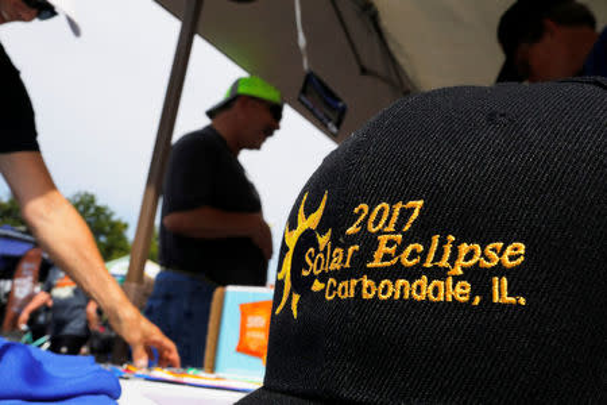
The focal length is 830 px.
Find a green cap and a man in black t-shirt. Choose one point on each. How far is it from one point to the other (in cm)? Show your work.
Green cap: pixel (250, 91), depth ≈ 300.0 cm
Man in black t-shirt: pixel (213, 215), depth ≈ 259.5 cm
Difference in the image plane ≈ 45.3 cm
Depth difference = 300.0 − 259.5 = 40.5 cm
Total distance = √(difference in the image plane² + depth difference²) = √(45.3² + 40.5²) = 60.8 cm
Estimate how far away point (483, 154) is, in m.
1.359
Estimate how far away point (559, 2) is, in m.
2.503
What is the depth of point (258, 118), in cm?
298.0
